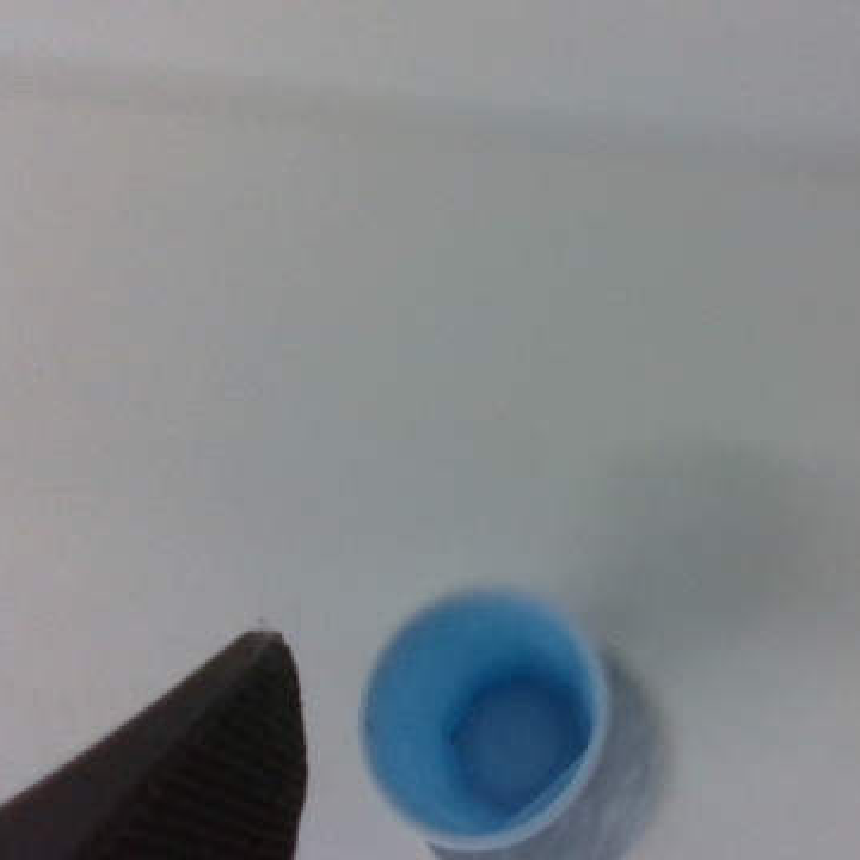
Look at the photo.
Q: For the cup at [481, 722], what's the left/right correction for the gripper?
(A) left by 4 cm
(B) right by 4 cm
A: A
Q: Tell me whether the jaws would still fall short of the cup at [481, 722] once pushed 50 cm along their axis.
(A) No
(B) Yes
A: A
